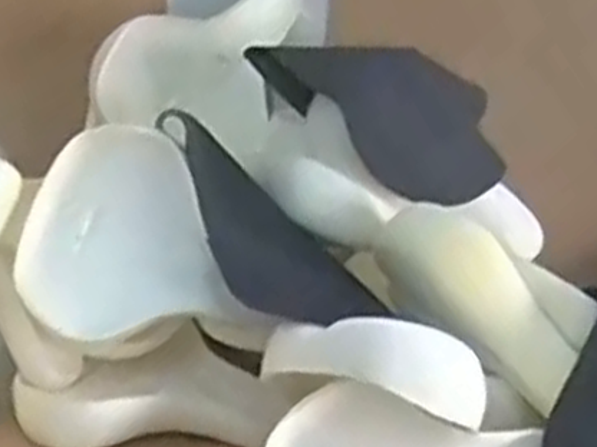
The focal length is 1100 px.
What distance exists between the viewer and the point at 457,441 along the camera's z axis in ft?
2.65

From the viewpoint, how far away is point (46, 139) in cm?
119.3

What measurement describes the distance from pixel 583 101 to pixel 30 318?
682mm

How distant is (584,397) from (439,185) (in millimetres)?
284

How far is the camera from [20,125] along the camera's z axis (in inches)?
46.82

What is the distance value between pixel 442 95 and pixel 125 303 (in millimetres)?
350

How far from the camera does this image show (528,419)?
89.0cm

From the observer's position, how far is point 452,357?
2.578 ft

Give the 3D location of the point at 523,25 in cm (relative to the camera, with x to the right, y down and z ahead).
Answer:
(25.9, -22.9, 127.2)

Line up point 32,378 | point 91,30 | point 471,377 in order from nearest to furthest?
point 471,377 < point 32,378 < point 91,30

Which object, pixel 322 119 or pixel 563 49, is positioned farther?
pixel 563 49

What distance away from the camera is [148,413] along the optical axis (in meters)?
0.93

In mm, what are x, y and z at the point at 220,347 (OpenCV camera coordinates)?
(-70, 111, 991)

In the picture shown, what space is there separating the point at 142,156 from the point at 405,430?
30.3 cm

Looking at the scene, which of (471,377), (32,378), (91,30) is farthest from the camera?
(91,30)

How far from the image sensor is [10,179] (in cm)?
93.3

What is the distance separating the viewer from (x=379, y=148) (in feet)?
3.34

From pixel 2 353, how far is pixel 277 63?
347 millimetres

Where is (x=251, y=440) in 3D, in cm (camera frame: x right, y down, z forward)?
(-3.8, 17.9, 90.8)

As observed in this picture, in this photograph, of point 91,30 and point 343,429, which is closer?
point 343,429

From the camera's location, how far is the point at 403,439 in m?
0.82

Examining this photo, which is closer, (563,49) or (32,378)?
(32,378)

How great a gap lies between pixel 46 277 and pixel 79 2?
0.38m
